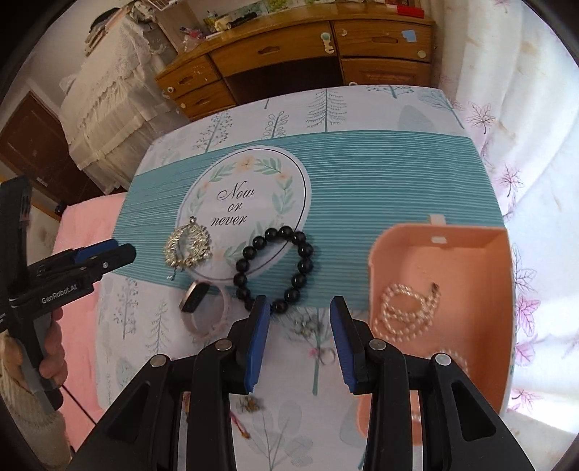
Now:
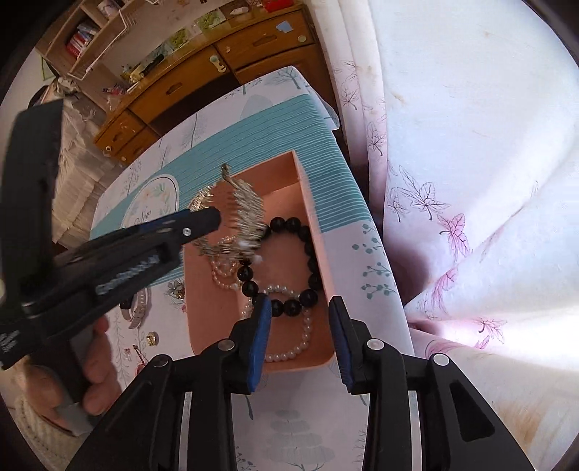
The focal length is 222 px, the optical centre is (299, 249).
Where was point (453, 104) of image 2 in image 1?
out of view
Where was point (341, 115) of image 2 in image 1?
hidden
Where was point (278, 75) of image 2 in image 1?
[431, 95]
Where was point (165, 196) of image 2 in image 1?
[284, 181]
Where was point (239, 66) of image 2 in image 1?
[348, 54]
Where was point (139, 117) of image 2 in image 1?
[217, 67]
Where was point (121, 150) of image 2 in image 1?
[184, 96]
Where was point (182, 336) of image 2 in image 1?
[296, 382]
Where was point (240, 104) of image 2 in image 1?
[394, 109]
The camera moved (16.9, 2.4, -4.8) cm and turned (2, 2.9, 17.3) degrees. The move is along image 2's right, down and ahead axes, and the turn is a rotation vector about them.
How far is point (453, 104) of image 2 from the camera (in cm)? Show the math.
Match in image 1: out of view, so can't triangulate
Depth by eye ≈ 13.3 cm
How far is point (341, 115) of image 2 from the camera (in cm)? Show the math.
Match in image 1: hidden, so can't triangulate
Depth by eye ≈ 63.0 cm
